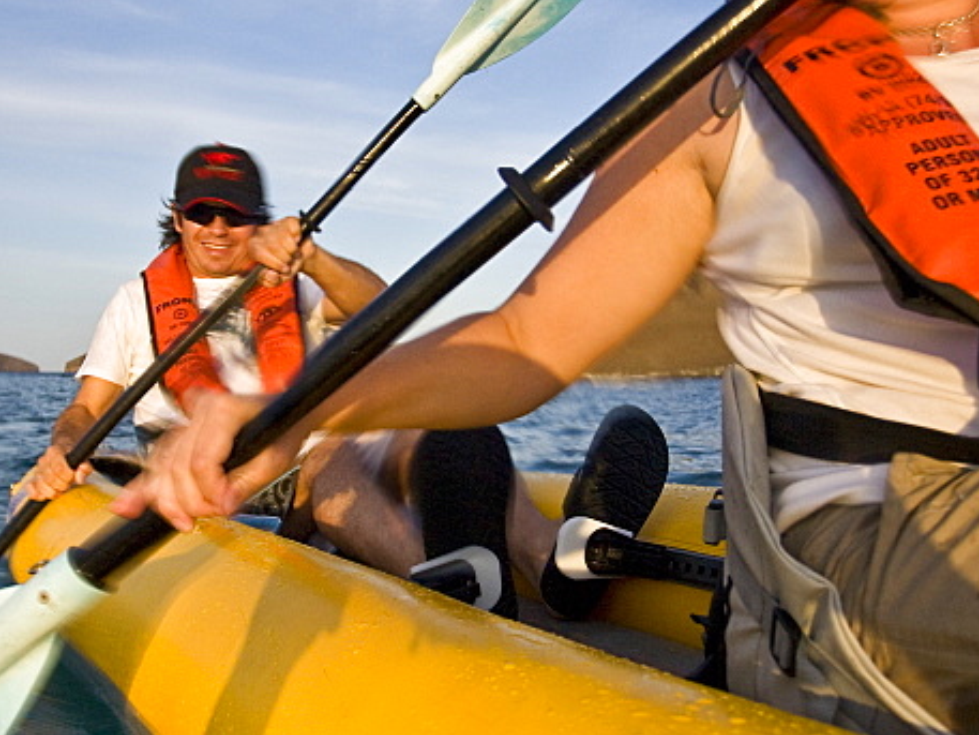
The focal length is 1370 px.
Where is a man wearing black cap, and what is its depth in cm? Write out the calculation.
Position in the image: (266, 361)
Edges: (146, 266), (510, 592)
Span in the image = sqrt((510 - 146)^2 + (592 - 266)^2) = 489 px
Actual span ≈ 104.4 cm
Depth = focal length * actual span / span in the image = 1370 * 104.4 / 489 = 292.5 cm
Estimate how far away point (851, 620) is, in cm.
99.3
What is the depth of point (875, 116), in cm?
104.3
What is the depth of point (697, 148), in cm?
116.7
